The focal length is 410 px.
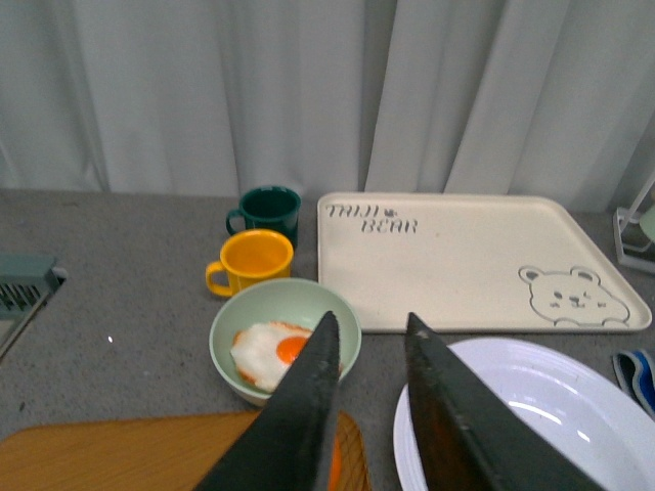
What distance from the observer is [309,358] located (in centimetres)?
8.0

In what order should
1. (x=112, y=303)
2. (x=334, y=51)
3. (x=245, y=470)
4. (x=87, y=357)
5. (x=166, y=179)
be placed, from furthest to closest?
(x=166, y=179)
(x=334, y=51)
(x=112, y=303)
(x=87, y=357)
(x=245, y=470)

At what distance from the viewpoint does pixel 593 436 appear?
34.5 cm

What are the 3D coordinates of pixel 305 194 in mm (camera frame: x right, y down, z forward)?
(-33, -89, 643)

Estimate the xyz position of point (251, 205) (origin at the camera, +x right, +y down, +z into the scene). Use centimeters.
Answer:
(-9.5, -5.9, 51.8)

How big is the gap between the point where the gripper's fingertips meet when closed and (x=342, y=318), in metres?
0.297

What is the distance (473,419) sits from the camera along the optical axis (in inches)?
2.57

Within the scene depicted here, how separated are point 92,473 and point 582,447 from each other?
39.4cm

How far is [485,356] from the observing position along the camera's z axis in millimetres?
384

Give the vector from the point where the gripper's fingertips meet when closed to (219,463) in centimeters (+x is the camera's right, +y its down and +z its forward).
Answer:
(-2.6, 1.2, -4.4)

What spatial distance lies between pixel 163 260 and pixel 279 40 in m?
0.314

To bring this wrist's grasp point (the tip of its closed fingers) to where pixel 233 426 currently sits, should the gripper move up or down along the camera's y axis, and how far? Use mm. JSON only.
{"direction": "down", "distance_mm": 127}

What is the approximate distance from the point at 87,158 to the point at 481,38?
58.6 centimetres

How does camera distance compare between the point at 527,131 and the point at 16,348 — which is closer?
the point at 16,348

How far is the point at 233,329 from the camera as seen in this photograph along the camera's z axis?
39.2 centimetres

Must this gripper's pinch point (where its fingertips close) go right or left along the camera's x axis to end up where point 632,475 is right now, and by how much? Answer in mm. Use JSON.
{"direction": "right", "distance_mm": 228}

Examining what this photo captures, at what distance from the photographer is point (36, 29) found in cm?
50.4

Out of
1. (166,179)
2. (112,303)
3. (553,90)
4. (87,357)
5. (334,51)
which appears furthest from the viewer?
(166,179)

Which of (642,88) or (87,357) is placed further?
(642,88)

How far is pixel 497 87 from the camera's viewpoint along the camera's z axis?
0.527m

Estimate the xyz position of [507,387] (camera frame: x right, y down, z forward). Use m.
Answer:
(0.167, 0.125, 0.375)

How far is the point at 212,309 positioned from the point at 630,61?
0.598 metres

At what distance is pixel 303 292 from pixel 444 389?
1.136ft

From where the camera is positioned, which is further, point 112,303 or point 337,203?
point 337,203

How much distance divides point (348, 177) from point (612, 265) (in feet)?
1.269

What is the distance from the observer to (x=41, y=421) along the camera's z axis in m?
0.346

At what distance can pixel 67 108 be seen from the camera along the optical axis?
0.571 meters
